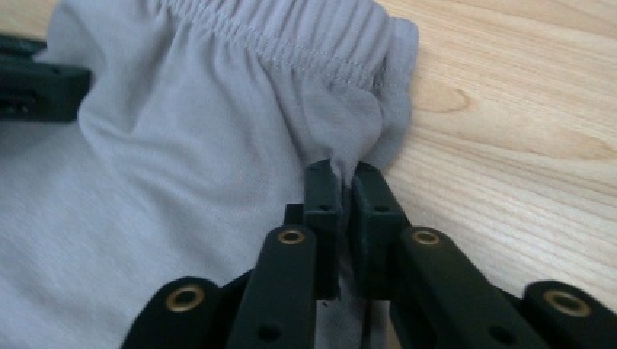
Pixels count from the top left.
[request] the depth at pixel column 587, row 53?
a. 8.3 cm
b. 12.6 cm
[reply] b. 12.6 cm
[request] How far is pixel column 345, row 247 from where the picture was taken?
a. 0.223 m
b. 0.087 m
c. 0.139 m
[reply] b. 0.087 m
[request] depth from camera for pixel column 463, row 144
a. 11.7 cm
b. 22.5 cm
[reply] a. 11.7 cm
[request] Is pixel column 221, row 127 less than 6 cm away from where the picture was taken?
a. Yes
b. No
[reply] b. No
